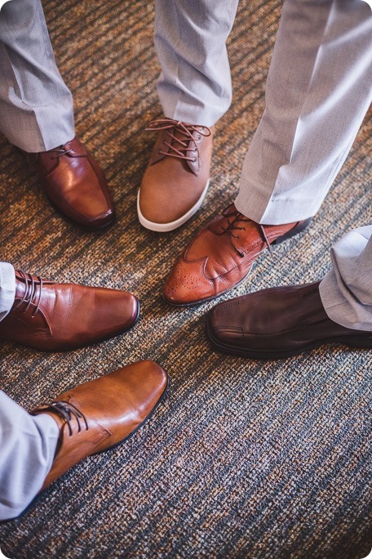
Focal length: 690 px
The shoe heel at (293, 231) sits 1.17 meters from the camera.
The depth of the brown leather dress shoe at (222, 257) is 1.12 meters.
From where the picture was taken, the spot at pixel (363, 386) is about 1.10 meters away.
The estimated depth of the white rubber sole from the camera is 1.17 meters.
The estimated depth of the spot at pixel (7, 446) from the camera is 0.89 meters.
